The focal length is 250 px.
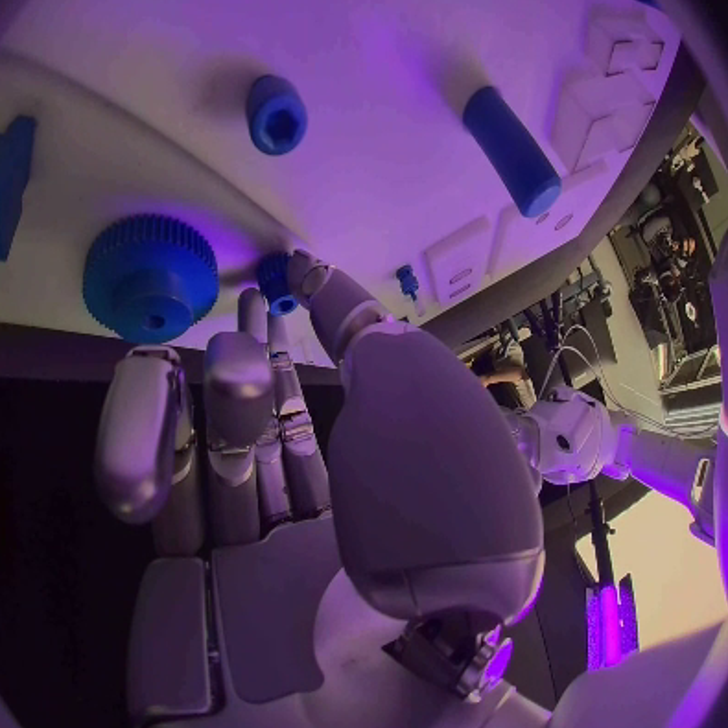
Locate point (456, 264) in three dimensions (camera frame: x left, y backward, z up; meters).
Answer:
(-0.075, -0.189, 0.064)

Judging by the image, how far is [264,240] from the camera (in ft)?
0.342

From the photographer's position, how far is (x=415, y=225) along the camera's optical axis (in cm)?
14.1

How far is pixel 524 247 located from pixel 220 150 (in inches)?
10.45

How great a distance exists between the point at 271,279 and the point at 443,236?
0.391 ft

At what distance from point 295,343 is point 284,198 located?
14.7 centimetres

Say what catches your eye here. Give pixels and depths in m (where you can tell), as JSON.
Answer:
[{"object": "blue cylinder", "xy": [511, 150], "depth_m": 0.060}, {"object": "blue ring", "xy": [279, 111]}, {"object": "board", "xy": [382, 24]}, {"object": "blue gear", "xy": [152, 273], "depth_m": 0.068}]

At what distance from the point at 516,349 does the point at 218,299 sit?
62.73 inches

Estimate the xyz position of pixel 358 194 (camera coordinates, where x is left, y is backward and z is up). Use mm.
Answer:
(1, -98, 59)

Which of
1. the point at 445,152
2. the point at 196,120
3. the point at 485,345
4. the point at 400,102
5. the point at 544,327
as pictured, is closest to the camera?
the point at 196,120

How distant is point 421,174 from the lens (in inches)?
3.88

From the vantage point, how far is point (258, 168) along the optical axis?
0.063 meters

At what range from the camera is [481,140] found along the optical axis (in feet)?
0.222

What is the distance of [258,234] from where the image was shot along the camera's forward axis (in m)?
0.099

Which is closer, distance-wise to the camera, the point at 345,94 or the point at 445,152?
the point at 345,94

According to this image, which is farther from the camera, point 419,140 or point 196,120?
point 419,140

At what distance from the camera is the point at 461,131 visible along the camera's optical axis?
0.079 m

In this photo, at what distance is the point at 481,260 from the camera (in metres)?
0.206
